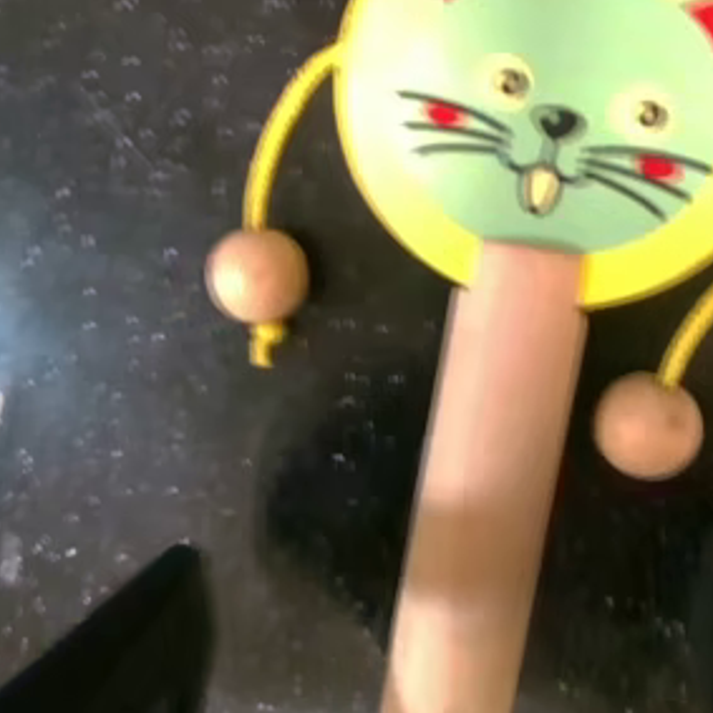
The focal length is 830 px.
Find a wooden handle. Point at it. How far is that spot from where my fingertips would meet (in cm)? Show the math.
Where the fingertips would meet: at (401, 566), depth ≈ 9.9 cm
Wooden handle: at (517, 326), depth ≈ 8.7 cm
Forward = object depth - fingertip depth = 8.7 - 9.9 = -1.2 cm
Right of the fingertips ≈ 1.2 cm
Down from the fingertips ≈ -2.9 cm
Total distance = √(forward² + right² + down²) = √((-1.2)² + 1.2² + (-2.9)²) = 3.4 cm
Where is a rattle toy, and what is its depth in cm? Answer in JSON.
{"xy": [568, 61], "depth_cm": 8.4}
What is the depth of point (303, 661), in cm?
11.0
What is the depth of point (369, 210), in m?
0.103
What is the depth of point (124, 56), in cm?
10.6
